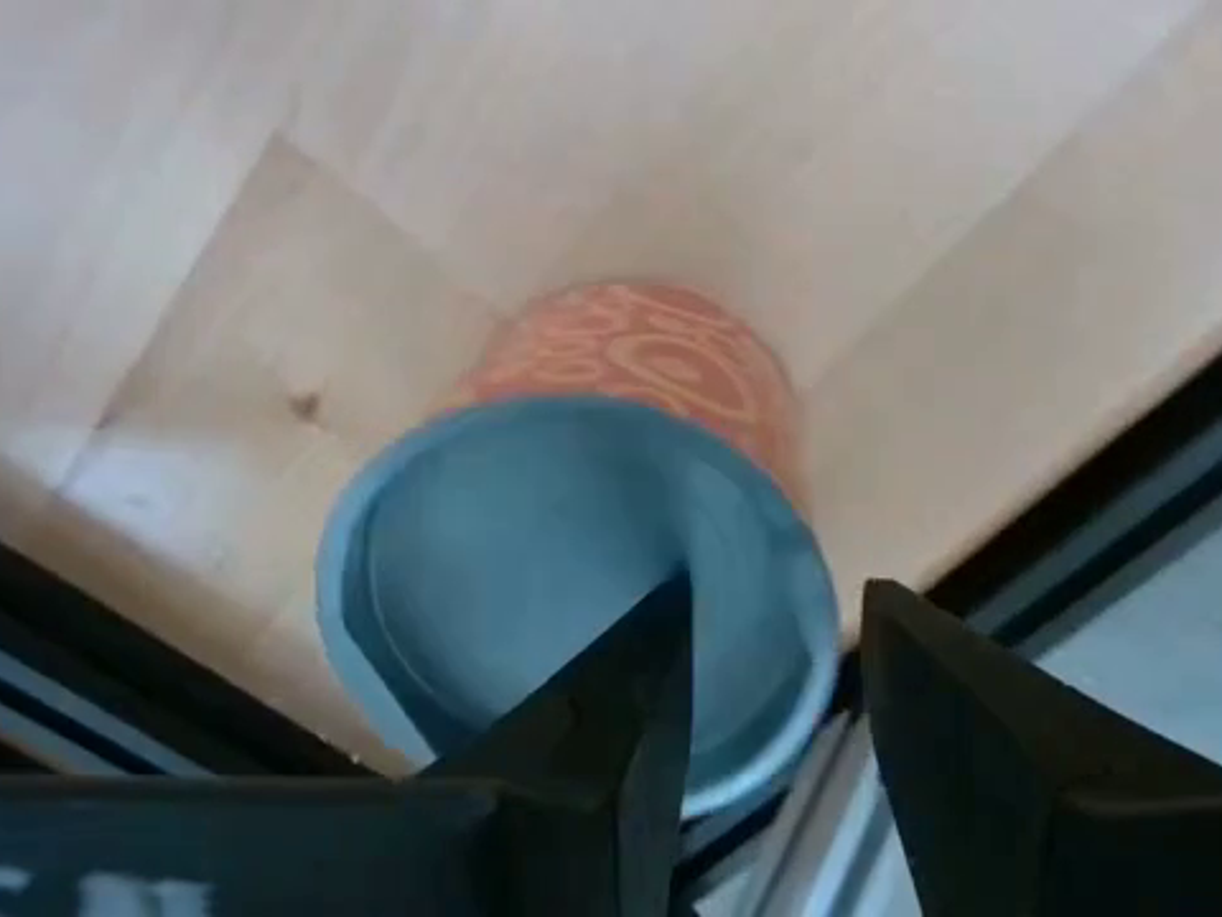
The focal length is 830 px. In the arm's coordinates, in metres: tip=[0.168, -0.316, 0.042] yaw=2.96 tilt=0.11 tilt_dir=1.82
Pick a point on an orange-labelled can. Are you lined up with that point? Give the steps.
Orange-labelled can: at (614, 485)
Where the gripper would land: (773, 610)
Error right in the image ≈ -0.020 m
Error up in the image ≈ 0.018 m
Image right, in the arm's axes = (cos(yaw), sin(yaw)) = (cos(2.96), sin(2.96)) = (-0.984, 0.181)
Image up, in the arm's axes = (-sin(yaw), cos(yaw)) = (-0.181, -0.984)
Move = error right × image right + error up × image up = -0.020 × (-0.984, 0.181) + 0.018 × (-0.181, -0.984) = (0.016, -0.021) m
Target = tip + move = (0.168, -0.316) + (0.016, -0.021) = (0.184, -0.337) m
Length of the move = √(0.016² + (-0.021)²) = 0.026 m
Lined up (within 0.02 m)? 0.026 ≥ 0.02, so no
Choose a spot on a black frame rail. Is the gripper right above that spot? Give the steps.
Black frame rail: at (1149, 485)
Where the gripper would land: (773, 610)
Error right in the image ≈ 0.077 m
Error up in the image ≈ -0.006 m (measured parallel to the ground, though from here the point appears above the landing spot)
Image right, in the arm's axes = (cos(yaw), sin(yaw)) = (cos(2.96), sin(2.96)) = (-0.984, 0.181)
Image up, in the arm's axes = (-sin(yaw), cos(yaw)) = (-0.181, -0.984)
Move = error right × image right + error up × image up = 0.077 × (-0.984, 0.181) + (-0.006) × (-0.181, -0.984) = (-0.075, 0.020) m
Target = tip + move = (0.168, -0.316) + (-0.075, 0.020) = (0.093, -0.296) m
Length of the move = √((-0.075)² + 0.020²) = 0.078 m
Lined up (within 0.02 m)? 0.078 ≥ 0.02, so no
